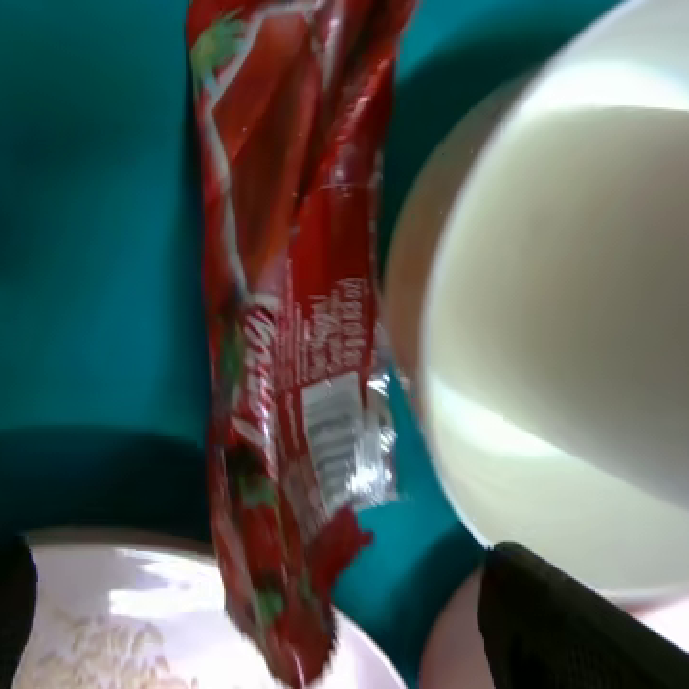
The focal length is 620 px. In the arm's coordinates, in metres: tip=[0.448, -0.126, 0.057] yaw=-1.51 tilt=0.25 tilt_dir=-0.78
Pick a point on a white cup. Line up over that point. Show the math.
White cup: at (642, 309)
Where the gripper would land: (239, 515)
Offset right in the picture ≈ 0.053 m
Offset up in the picture ≈ 0.041 m
Picture right, in the arm's axes = (cos(yaw), sin(yaw)) = (cos(-1.51), sin(-1.51)) = (0.061, -0.998)
Picture up, in the arm's axes = (-sin(yaw), cos(yaw)) = (0.998, 0.061)
Move = offset right · picture right + offset up · picture up = 0.053 · (0.061, -0.998) + 0.041 · (0.998, 0.061) = (0.044, -0.050) m
Target = tip + move = (0.448, -0.126) + (0.044, -0.050) = (0.492, -0.176) m
Length of the move = √(0.044² + (-0.050)²) = 0.067 m
Lined up already (within 0.02 m)? 0.067 ≥ 0.02, so no
